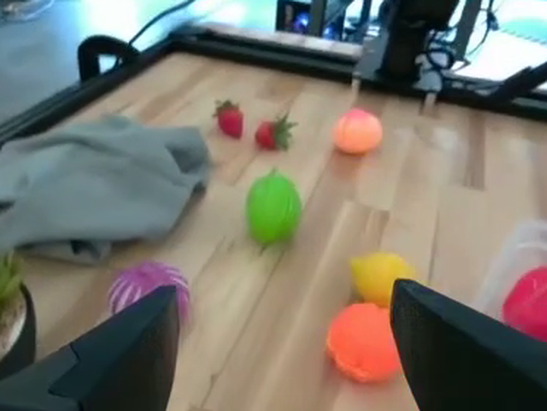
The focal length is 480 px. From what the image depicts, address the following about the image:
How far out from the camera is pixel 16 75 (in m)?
2.70

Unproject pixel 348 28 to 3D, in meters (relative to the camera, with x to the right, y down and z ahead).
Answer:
(0.447, -1.070, 2.952)

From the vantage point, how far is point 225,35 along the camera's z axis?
82.3 centimetres

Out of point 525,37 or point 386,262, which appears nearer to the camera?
point 386,262

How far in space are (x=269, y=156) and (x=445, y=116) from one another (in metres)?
0.27

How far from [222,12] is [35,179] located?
387.9cm

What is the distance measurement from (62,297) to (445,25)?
22.51 inches

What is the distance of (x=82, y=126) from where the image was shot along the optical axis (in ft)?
1.44

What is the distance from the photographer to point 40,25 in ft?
11.26

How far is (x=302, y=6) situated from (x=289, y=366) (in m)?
2.47

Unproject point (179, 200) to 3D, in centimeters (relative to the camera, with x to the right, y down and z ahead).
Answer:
(-8.1, -0.4, 40.6)

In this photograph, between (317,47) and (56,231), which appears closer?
(56,231)

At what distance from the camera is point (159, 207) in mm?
396

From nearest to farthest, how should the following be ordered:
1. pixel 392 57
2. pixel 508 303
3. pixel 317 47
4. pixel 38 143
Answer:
pixel 508 303 → pixel 38 143 → pixel 392 57 → pixel 317 47

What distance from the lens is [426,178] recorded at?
529mm

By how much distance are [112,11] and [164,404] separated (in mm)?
4244

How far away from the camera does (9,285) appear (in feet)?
0.84

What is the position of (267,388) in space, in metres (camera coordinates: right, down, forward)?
(-0.004, 0.119, 0.305)

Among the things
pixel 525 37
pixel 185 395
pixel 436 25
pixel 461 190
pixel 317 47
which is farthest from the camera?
pixel 525 37

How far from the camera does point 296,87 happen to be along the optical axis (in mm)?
706

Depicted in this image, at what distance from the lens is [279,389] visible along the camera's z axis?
30.5cm

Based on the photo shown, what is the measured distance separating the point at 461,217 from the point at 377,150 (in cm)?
13.7

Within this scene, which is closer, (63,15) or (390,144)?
(390,144)
